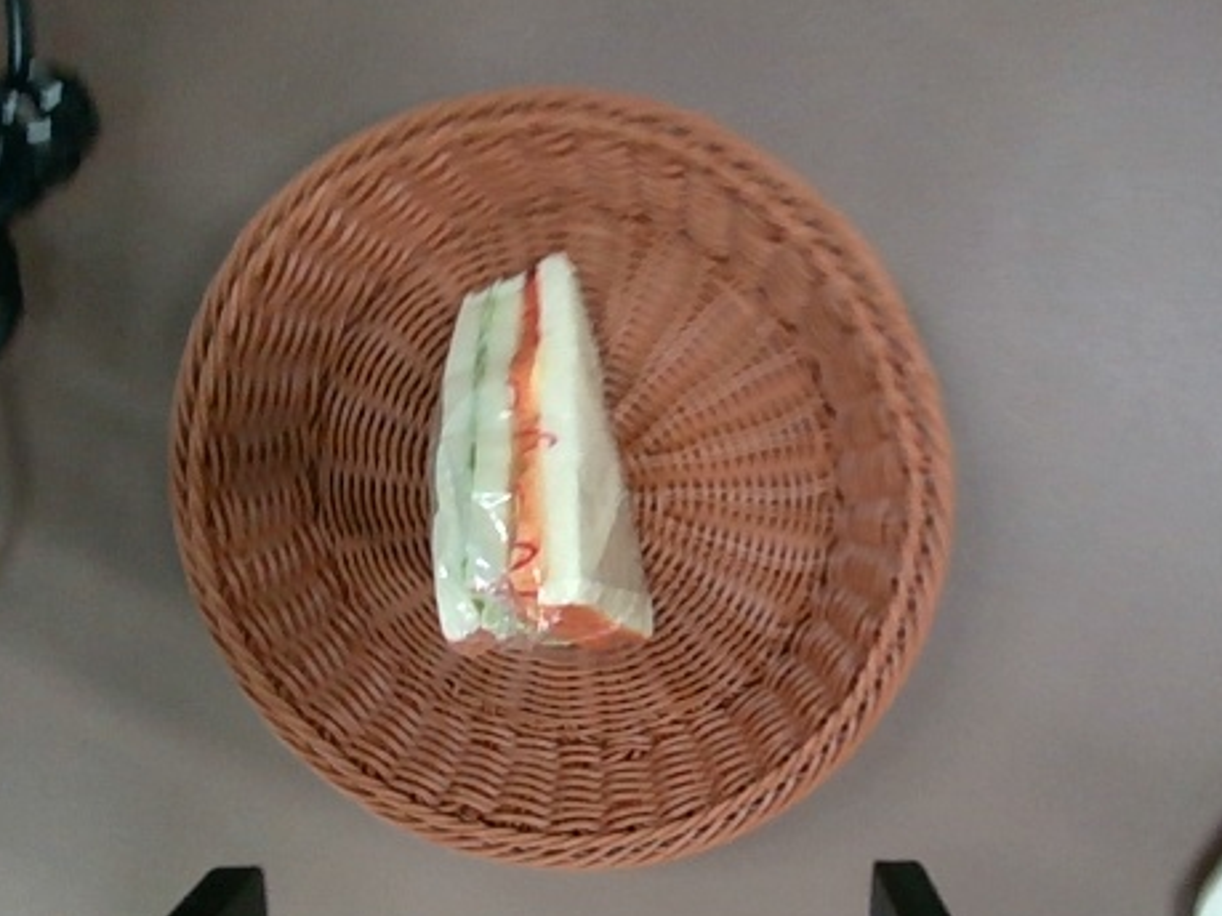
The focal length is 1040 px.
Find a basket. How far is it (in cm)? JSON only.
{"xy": [855, 315], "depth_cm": 35.3}
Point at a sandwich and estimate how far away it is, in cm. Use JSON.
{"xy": [528, 461], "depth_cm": 33.2}
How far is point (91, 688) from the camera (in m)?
0.476
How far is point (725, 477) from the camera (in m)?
0.408
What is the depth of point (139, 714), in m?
0.477
